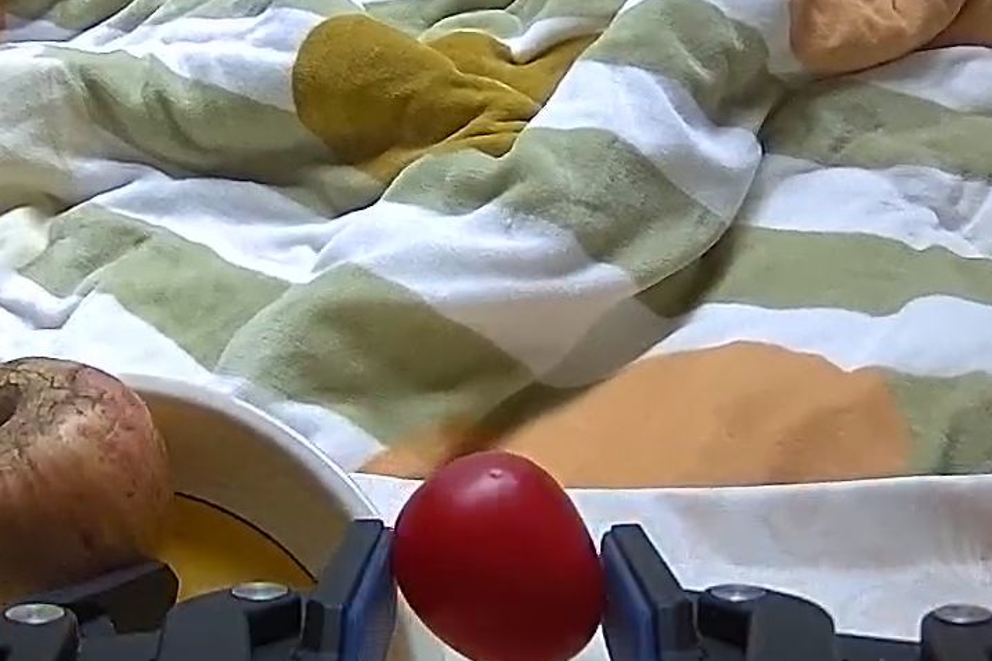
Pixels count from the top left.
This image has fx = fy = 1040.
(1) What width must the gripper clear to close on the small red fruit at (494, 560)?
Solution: 3 cm
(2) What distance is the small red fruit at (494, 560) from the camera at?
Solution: 13 cm
